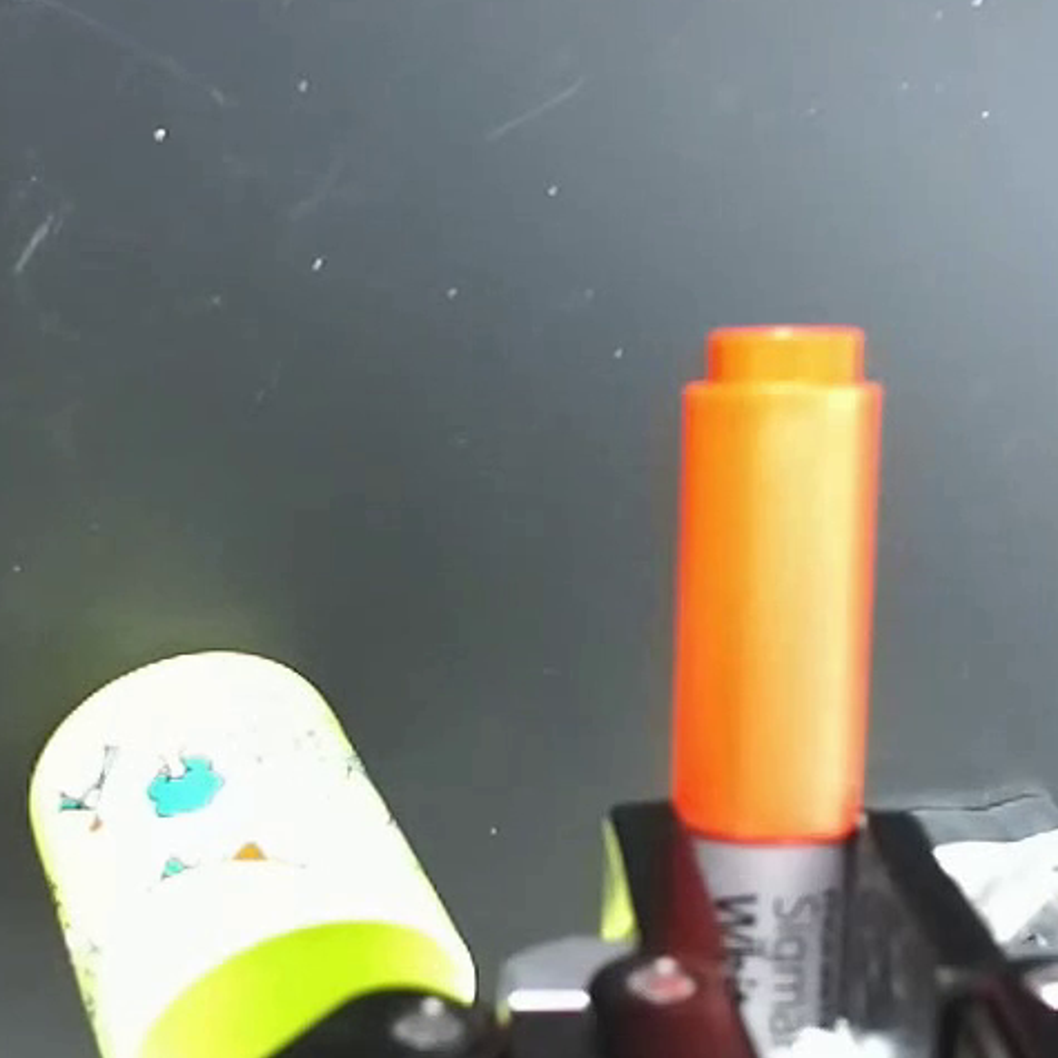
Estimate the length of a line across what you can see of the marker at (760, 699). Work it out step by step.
Physical size ~ 1.9 cm
Edges: (674, 696), (868, 703)
Apparent size = sqrt((868 - 674)**2 + (703 - 696)**2) = 194 px
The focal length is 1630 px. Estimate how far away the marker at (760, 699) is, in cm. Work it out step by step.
Depth = focal length * physical size / apparent size = 1630 * 1.9 / 194 = 16.0 cm
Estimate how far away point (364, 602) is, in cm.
41.9
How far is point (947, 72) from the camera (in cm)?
38.9
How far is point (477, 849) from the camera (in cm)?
50.1
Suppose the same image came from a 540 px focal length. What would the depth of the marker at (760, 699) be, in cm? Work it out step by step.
Depth = focal length * physical size / apparent size = 540 * 1.9 / 194 = 5.3 cm
